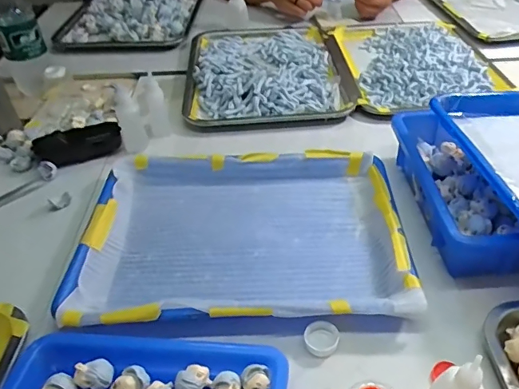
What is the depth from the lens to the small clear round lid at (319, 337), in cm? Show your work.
Opposite edges: (321, 320), (321, 358)
Actual size parallel to the image plane ~ 3.3 cm
Apparent size = 358 - 320 = 38 px
Focal length ~ 460 px
Distance from the camera = focal length * actual size / apparent size = 460 * 3.3 / 38 = 39.9 cm
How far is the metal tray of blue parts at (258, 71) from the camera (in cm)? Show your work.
Opposite edges: (181, 112), (355, 103)
Actual size parallel to the image plane ~ 30.1 cm
Apparent size = sqrt((355 - 181)**2 + (112 - 103)**2) = 174 px
Distance from the camera = focal length * actual size / apparent size = 460 * 30.1 / 174 = 79.6 cm
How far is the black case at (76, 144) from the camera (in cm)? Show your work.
Opposite edges: (33, 152), (121, 136)
Actual size parallel to the image plane ~ 12.0 cm
Apparent size = sqrt((121 - 33)**2 + (152 - 136)**2) = 89 px
Distance from the camera = focal length * actual size / apparent size = 460 * 12.0 / 89 = 62.0 cm
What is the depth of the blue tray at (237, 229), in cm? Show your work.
Opposite edges: (50, 307), (424, 295)
Actual size parallel to the image plane ~ 40.6 cm
Apparent size = sqrt((424 - 50)**2 + (307 - 295)**2) = 374 px
Distance from the camera = focal length * actual size / apparent size = 460 * 40.6 / 374 = 49.9 cm
